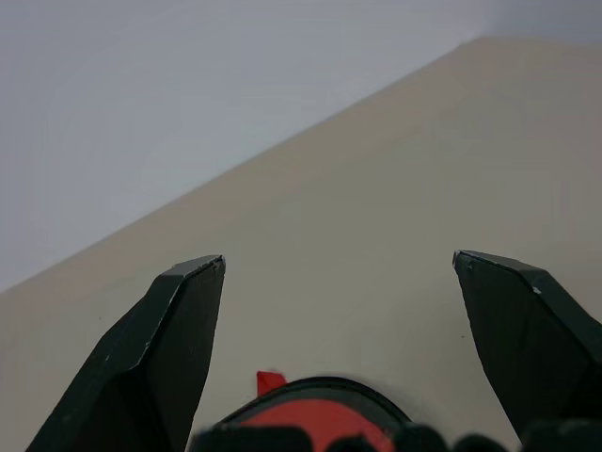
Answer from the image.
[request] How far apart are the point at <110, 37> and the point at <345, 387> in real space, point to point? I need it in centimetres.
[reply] The distance is about 52.8 cm.
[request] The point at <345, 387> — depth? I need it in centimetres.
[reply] Maybe 21.5 cm.
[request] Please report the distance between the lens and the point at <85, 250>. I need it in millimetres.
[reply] The depth is 608 mm.
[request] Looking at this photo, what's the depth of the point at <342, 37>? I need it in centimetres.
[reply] 56.4 cm.
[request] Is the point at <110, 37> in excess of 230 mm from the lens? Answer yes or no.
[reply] yes
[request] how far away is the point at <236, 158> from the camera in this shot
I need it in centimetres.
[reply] The camera is 62.6 cm from the point at <236, 158>.
